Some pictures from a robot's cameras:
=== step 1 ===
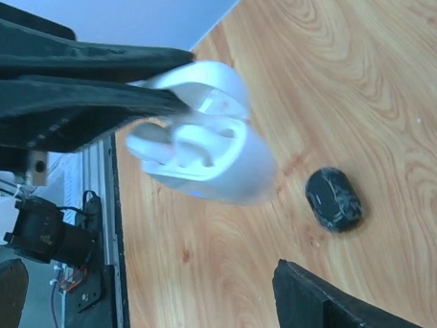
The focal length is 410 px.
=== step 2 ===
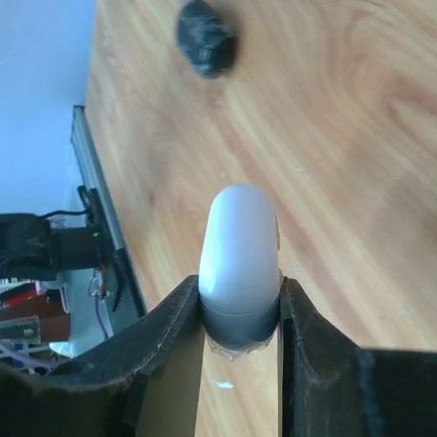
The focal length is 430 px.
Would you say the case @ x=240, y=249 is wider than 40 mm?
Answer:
No.
